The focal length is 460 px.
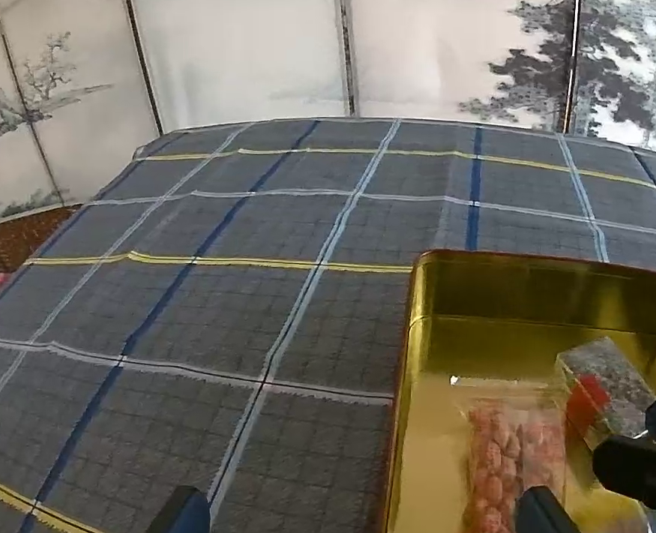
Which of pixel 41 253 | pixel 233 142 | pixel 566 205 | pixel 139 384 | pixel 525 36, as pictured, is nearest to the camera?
pixel 139 384

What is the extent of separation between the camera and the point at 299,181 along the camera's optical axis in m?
0.451

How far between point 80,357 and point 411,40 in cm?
92.6

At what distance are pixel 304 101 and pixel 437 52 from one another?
33.3cm

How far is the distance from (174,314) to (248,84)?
903 millimetres

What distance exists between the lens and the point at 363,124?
0.581 metres

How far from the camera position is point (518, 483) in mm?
157

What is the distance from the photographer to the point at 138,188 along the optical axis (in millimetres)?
510

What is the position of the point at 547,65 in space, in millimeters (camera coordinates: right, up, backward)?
(451, 461, -855)

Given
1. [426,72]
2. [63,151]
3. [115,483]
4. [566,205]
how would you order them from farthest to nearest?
[63,151]
[426,72]
[566,205]
[115,483]

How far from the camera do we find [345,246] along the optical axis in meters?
0.345

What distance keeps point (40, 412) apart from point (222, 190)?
11.01 inches

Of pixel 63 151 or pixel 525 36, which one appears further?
pixel 63 151

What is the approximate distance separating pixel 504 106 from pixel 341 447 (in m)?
0.951

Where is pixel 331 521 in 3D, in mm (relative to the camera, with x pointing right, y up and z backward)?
(0, -107, -174)

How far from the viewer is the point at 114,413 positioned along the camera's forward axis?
23.9 centimetres

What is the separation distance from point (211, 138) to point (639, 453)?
0.612m

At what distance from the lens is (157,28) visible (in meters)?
0.982

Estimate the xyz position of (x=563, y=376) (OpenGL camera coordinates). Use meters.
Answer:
(0.115, -0.050, -0.199)

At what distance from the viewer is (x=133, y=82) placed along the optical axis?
3.535 ft

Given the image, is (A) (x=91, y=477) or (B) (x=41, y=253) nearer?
(A) (x=91, y=477)

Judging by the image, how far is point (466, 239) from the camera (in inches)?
13.32

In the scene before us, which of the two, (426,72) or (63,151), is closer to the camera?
(426,72)
